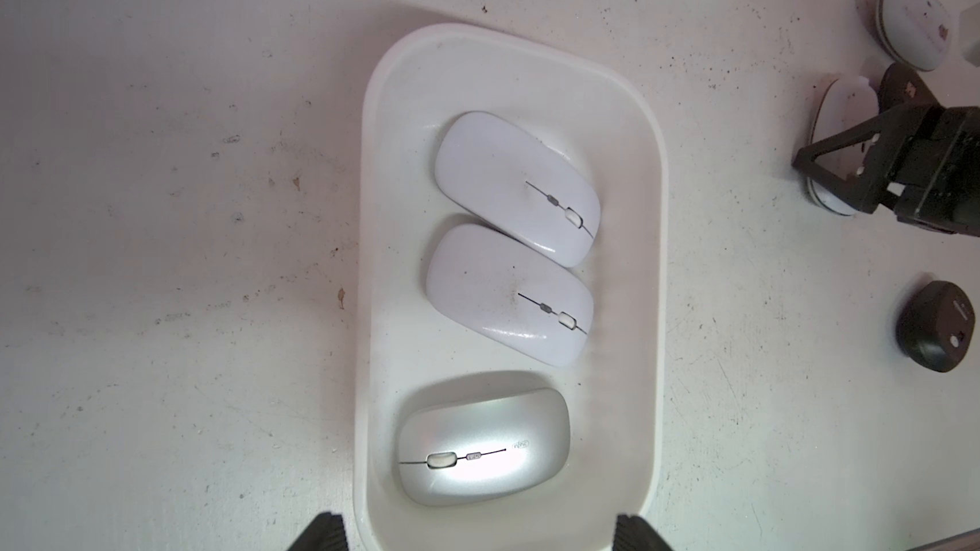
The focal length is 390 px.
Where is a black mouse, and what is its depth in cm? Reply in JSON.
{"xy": [937, 315], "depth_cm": 37.0}
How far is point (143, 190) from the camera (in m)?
0.190
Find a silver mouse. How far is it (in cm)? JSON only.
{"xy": [474, 451], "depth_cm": 22.2}
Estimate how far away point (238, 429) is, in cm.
20.4
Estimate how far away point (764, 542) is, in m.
0.335
